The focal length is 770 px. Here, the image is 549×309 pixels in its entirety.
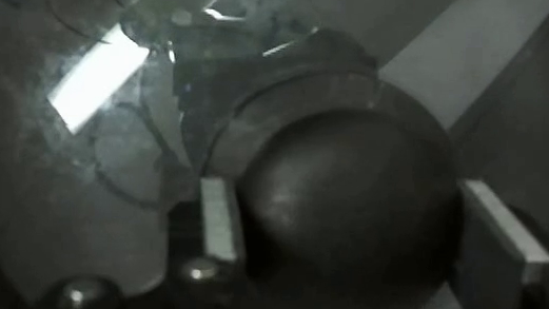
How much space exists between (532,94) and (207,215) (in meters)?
0.089

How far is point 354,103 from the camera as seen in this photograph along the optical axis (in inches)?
6.20

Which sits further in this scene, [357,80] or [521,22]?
[521,22]

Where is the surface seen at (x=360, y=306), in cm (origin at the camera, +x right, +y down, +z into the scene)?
(1.6, 2.9, 15.2)

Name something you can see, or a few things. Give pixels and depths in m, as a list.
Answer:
- dark round knob [354,182]: 0.149 m

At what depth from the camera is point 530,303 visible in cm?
13.5

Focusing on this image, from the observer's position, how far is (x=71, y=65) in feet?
0.652

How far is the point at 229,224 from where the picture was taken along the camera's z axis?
144 mm

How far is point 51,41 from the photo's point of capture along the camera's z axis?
19.8 cm

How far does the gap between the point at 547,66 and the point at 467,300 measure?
0.063 m

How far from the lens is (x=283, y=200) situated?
5.86 inches

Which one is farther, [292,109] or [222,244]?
[292,109]

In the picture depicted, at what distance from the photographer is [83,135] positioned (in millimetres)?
201

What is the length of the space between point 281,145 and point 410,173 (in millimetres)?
25

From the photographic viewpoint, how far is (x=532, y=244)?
0.470 feet

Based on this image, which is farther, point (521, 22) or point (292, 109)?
point (521, 22)

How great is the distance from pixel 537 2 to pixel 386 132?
0.199 ft

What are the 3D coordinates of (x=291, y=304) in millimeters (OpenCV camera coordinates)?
(3, 29, 151)
